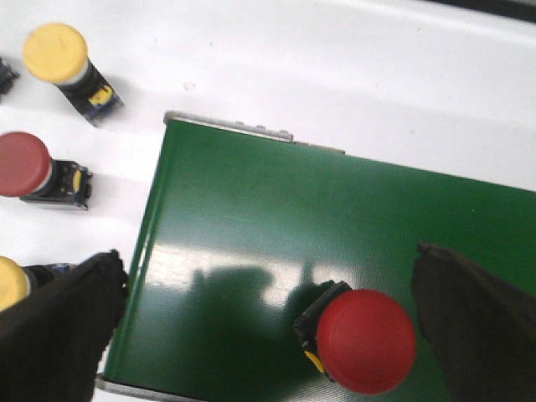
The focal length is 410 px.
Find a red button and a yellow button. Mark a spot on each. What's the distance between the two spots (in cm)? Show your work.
Red button: at (365, 334), depth ≈ 16.1 cm
Yellow button: at (54, 54), depth ≈ 24.8 cm
Offset in the image plane ≈ 21.4 cm
Depth offset = 24.8 - 16.1 = 8.7 cm
Straight-line distance = √(offset in the image plane² + depth offset²) = √(21.4² + 8.7²) = 23.1 cm
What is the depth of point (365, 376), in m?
0.16
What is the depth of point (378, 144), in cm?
32.5
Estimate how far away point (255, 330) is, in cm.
22.6
